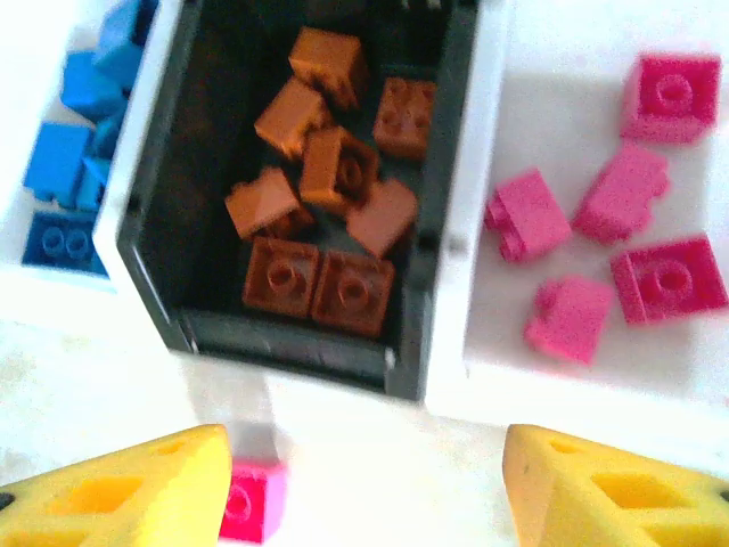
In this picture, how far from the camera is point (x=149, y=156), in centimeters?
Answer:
Depth: 17.2 cm.
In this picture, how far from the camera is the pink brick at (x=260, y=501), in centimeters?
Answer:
Depth: 19.6 cm.
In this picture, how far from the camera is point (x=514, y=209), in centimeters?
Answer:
Depth: 18.5 cm.
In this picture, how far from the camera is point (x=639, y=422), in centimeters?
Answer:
Depth: 15.8 cm.
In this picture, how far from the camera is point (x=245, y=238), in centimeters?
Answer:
Depth: 21.1 cm.
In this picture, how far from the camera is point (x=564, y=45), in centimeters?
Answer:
Depth: 20.0 cm.
